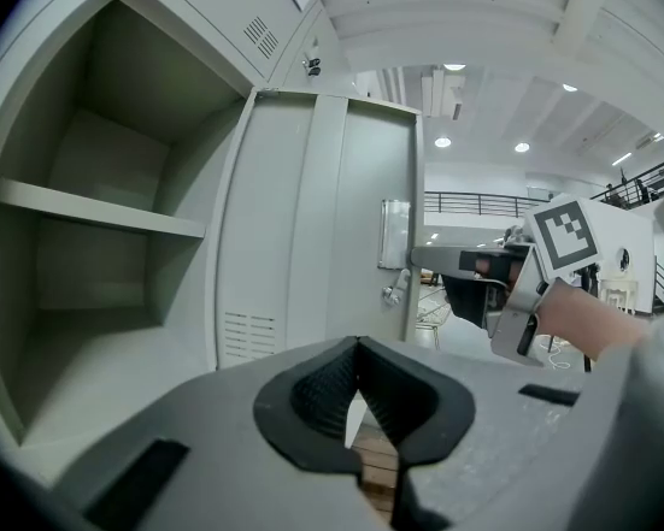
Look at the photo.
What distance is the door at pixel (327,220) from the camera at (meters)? 0.20 meters.
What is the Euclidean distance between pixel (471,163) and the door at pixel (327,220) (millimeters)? 7080 millimeters.
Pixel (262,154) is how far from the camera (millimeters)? 202 millimeters.
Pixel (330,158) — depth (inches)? 8 inches.
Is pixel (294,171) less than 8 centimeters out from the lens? No.
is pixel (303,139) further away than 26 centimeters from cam No.
